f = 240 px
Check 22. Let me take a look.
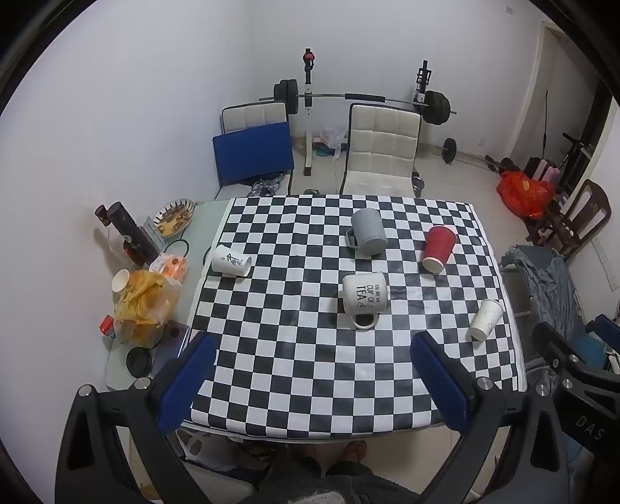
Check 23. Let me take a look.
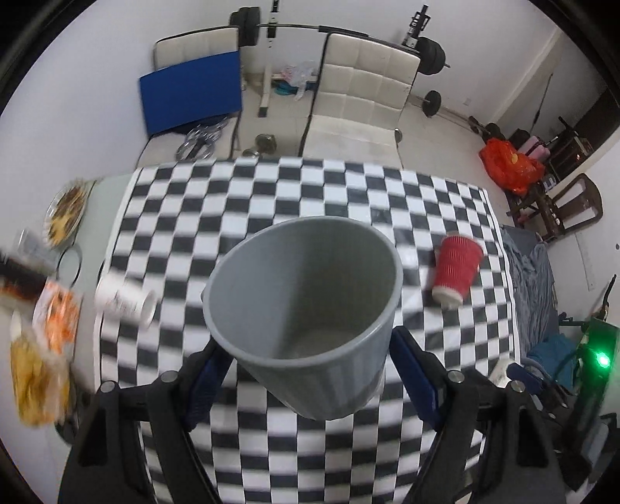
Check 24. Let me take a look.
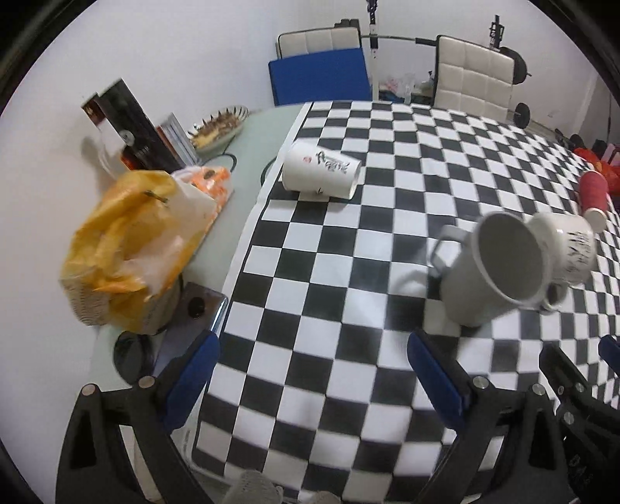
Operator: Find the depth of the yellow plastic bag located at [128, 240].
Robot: The yellow plastic bag located at [128, 240] appears at a camera distance of 16.1 centimeters.
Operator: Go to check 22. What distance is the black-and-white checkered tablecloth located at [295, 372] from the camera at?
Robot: The black-and-white checkered tablecloth located at [295, 372] has a depth from the camera of 47.5 centimeters.
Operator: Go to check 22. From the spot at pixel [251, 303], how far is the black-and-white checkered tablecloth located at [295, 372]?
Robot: The vector from the spot at pixel [251, 303] to the black-and-white checkered tablecloth located at [295, 372] has a length of 20.0 centimeters.
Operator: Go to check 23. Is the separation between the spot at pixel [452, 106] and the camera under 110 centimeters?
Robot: nope
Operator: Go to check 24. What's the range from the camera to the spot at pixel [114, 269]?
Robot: The range from the camera to the spot at pixel [114, 269] is 14.8 centimeters.
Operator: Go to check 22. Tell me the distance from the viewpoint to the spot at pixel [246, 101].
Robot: The camera sees the spot at pixel [246, 101] at a depth of 156.8 centimeters.
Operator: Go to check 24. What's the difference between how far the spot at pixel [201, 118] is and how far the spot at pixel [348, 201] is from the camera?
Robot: The depth gap between the spot at pixel [348, 201] and the farther spot at pixel [201, 118] is 21.7 centimeters.
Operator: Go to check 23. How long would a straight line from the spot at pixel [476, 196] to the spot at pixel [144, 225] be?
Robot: Taking depth into account, the spot at pixel [476, 196] and the spot at pixel [144, 225] are 78.1 centimeters apart.
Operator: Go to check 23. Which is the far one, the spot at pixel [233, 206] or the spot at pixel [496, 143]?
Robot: Of the spot at pixel [233, 206] and the spot at pixel [496, 143], the one farther from the camera is the spot at pixel [496, 143].
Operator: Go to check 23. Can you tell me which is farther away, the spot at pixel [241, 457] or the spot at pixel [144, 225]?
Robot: Comparing how far the spot at pixel [241, 457] and the spot at pixel [144, 225] are from the camera, the farther is the spot at pixel [144, 225].
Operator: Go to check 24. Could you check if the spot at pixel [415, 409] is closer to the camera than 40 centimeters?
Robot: yep
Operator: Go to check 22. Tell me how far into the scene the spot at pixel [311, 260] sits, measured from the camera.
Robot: Judging by eye, the spot at pixel [311, 260] is 63.7 centimeters from the camera.
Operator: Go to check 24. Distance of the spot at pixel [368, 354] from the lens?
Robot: Along the camera's viewing axis, the spot at pixel [368, 354] is 22.6 centimeters out.
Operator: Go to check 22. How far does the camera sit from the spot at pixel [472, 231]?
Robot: The camera's distance to the spot at pixel [472, 231] comes out to 68.2 centimeters.
